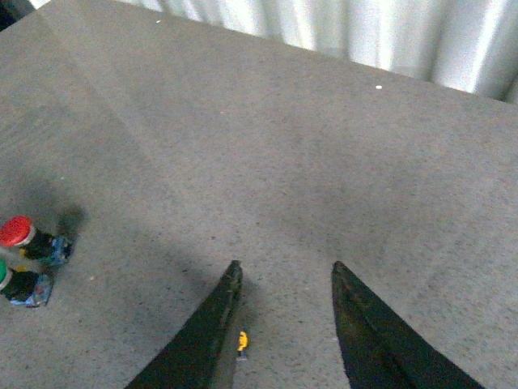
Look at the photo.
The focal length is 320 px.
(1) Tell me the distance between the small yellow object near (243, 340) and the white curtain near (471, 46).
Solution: Around 0.429 m.
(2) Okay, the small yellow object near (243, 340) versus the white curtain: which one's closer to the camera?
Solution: Going with the small yellow object.
